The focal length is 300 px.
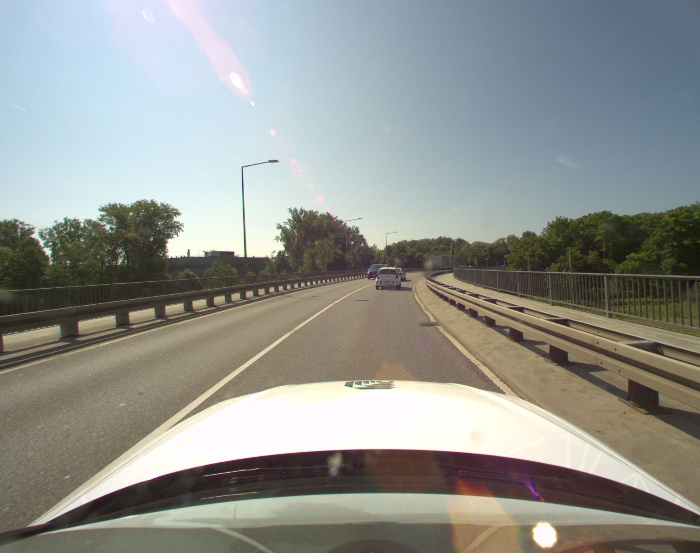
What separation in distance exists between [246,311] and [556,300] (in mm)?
10058

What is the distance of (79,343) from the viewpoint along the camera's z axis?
6.40 metres

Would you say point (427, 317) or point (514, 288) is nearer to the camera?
point (427, 317)

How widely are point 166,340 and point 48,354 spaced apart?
1777mm

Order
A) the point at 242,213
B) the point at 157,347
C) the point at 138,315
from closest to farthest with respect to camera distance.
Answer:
the point at 157,347 < the point at 138,315 < the point at 242,213

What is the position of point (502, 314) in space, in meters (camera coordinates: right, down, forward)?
(2.71, 0.66, 5.27)

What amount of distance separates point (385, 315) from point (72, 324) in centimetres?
749

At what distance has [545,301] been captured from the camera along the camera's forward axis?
9.68 metres

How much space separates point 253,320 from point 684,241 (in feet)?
342

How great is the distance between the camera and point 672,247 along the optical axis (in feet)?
232

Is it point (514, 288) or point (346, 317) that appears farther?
point (514, 288)

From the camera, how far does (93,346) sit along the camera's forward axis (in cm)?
638

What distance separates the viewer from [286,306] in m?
12.0

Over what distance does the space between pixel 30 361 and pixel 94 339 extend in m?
1.31

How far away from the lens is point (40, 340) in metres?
6.59

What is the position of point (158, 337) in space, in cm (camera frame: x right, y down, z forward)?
(-431, 133, 713)

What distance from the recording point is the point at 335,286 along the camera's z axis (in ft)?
81.3

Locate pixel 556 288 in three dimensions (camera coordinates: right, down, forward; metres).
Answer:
(6.07, 0.34, 8.60)

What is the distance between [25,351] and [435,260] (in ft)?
193

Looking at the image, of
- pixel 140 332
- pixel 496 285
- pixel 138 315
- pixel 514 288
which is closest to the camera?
pixel 140 332

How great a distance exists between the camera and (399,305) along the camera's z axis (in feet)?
38.2

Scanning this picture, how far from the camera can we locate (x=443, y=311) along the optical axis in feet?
30.4

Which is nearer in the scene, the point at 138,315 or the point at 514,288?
the point at 138,315
